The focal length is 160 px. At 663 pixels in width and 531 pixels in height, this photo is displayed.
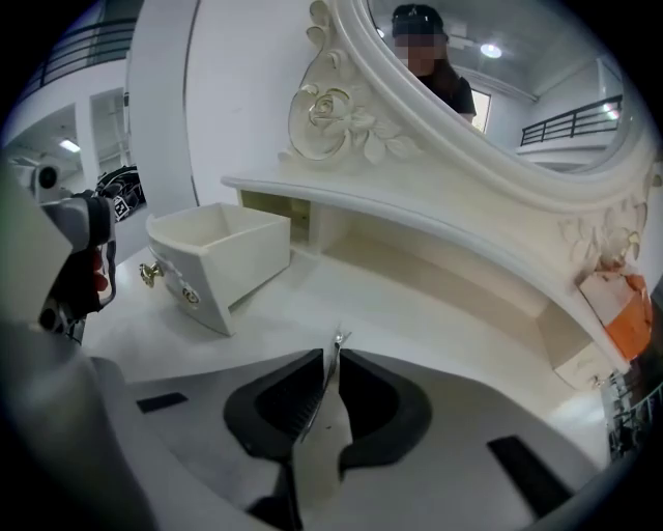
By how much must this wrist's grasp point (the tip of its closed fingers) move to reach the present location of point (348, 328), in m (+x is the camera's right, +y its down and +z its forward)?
(0.022, -0.004, 0.025)

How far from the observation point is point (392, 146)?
0.17 metres

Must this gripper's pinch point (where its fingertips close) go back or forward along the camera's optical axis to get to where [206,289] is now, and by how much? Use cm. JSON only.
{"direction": "back", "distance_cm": 2.3}

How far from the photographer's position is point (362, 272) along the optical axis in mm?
192

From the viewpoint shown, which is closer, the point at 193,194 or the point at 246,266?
the point at 246,266

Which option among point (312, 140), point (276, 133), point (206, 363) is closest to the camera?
point (206, 363)

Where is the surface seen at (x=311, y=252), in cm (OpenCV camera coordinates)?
(-2.7, -2.6, 21.0)

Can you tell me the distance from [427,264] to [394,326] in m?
0.14

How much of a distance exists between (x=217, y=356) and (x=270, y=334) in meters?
0.05

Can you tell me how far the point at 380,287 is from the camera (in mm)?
174

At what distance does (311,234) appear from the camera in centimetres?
19.3

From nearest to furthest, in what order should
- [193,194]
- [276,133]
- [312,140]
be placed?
[312,140] < [276,133] < [193,194]

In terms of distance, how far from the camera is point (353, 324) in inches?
5.32

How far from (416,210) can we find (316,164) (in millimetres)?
198

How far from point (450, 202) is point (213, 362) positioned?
0.999ft

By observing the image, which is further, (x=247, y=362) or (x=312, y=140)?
(x=312, y=140)

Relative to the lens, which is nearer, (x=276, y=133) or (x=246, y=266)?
(x=246, y=266)

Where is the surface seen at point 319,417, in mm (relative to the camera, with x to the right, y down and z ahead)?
(-9, 111, 94)

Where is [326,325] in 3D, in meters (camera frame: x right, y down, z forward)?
(-0.004, 0.046, 0.132)

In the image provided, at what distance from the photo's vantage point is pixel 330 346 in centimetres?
11.7

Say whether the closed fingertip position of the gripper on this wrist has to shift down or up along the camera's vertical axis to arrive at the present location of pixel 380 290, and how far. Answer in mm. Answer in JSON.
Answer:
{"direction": "up", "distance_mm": 32}

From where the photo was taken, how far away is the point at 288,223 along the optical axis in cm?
15.5

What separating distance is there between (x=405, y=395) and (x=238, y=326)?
131mm

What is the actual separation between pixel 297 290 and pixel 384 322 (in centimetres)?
9.1

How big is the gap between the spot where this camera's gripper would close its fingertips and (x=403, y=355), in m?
0.07

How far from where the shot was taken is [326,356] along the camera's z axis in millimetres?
123

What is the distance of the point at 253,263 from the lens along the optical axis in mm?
130
